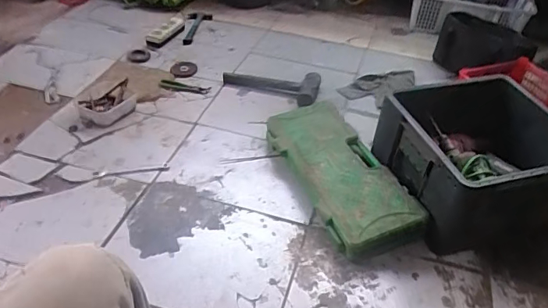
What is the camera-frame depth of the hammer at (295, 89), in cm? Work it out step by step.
Edges: (223, 83), (320, 83)
Physical size across the line of sight ≈ 31.5 cm
Apparent size = 320 - 223 = 97 px
Focal length ≈ 460 px
Depth = focal length × physical size / apparent size = 460 × 31.5 / 97 = 149.4 cm
